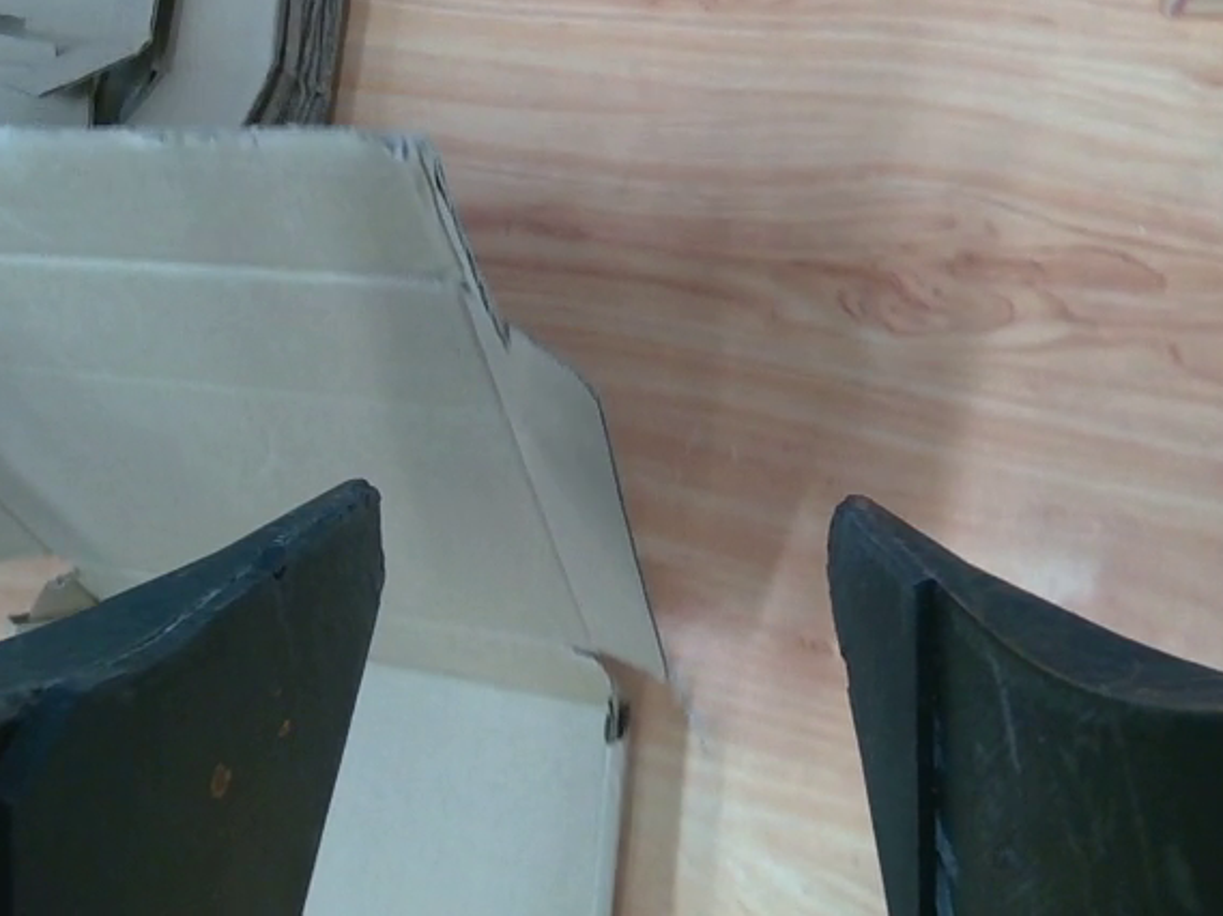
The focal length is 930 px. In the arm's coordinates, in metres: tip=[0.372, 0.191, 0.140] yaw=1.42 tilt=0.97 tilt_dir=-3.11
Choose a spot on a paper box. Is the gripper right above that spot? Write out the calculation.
Paper box: at (102, 334)
Going straight down, the gripper lands at: (734, 486)
Gap right in the picture ≈ -0.119 m
Gap up in the picture ≈ 0.036 m
Picture right, in the arm's axes = (cos(yaw), sin(yaw)) = (cos(1.42), sin(1.42)) = (0.150, 0.989)
Picture up, in the arm's axes = (-sin(yaw), cos(yaw)) = (-0.989, 0.150)
Move = gap right × picture right + gap up × picture up = -0.119 × (0.150, 0.989) + 0.036 × (-0.989, 0.150) = (-0.053, -0.112) m
New position = tip + move = (0.372, 0.191) + (-0.053, -0.112) = (0.319, 0.079) m
Distance to move = √((-0.053)² + (-0.112)²) = 0.124 m
Lined up (within 0.02 m)? 0.124 ≥ 0.02, so no
